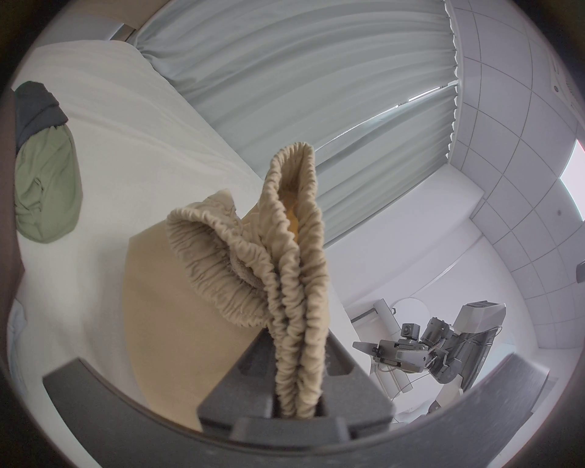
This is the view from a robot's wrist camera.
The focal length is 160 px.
For this photo, is the spot at (x=367, y=227) or the spot at (x=192, y=133) closer to the camera?
[A] the spot at (x=192, y=133)
[B] the spot at (x=367, y=227)
=> [A]
Next: the spot at (x=358, y=232) or the spot at (x=408, y=143), which is closer to the camera?
[A] the spot at (x=358, y=232)
[B] the spot at (x=408, y=143)
=> [B]
Distance from camera: which is greater, the spot at (x=256, y=193) or the spot at (x=414, y=251)?
[A] the spot at (x=414, y=251)
[B] the spot at (x=256, y=193)
=> [A]
I need to know if the spot at (x=378, y=215) is closer than 5 meters to the camera.
[A] Yes
[B] No
=> [A]
Please give distance of the spot at (x=367, y=227) from the spot at (x=192, y=133).
[A] 2.20 meters
[B] 0.23 meters
[C] 0.49 meters
[D] 1.04 meters
=> [A]
Report the point-to-point distance between the spot at (x=358, y=232) and the spot at (x=408, y=143).
[A] 0.64 meters
[B] 1.29 meters
[C] 2.62 meters
[D] 5.32 meters
=> [B]
Any idea how far the spot at (x=414, y=251) is from the spot at (x=256, y=193)?
[A] 2.16 meters
[B] 3.57 meters
=> [A]
